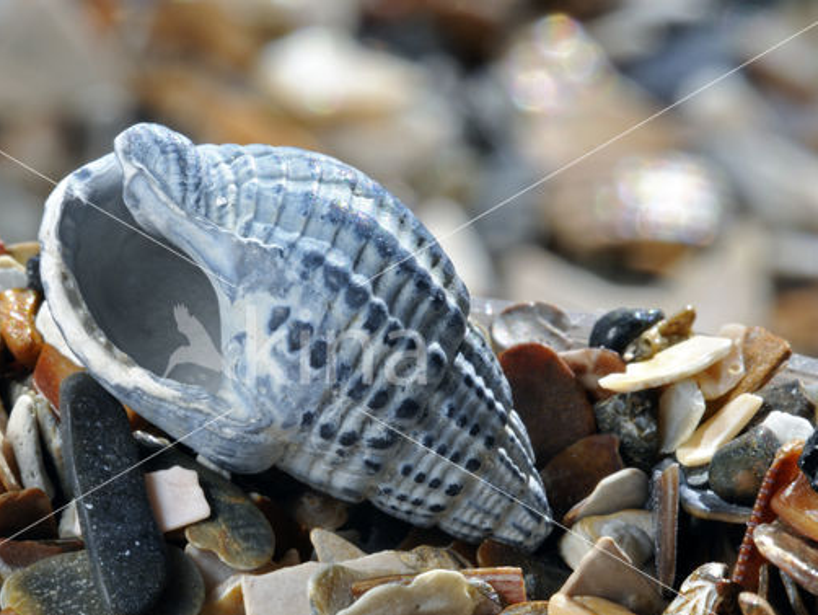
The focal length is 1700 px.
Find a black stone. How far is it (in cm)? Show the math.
Pixel: (109, 496)
Endpoints: (80, 372), (139, 614)
Span in pixels = sqrt((139 - 80)^2 + (614 - 372)^2) = 249 px
Real span: about 1.0 cm
Depth = focal length * real span / span in pixels = 1700 * 1.0 / 249 = 6.8 cm
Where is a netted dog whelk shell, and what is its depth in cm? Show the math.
Pixel: (289, 330)
Endpoints: (64, 183), (548, 511)
Span in pixels = sqrt((548 - 64)^2 + (511 - 183)^2) = 585 px
Real span: about 2.3 cm
Depth = focal length * real span / span in pixels = 1700 * 2.3 / 585 = 6.7 cm
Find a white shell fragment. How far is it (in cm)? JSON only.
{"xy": [668, 364], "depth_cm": 7.7}
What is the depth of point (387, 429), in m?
0.068
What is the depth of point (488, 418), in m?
0.071
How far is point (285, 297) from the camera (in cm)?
6.7
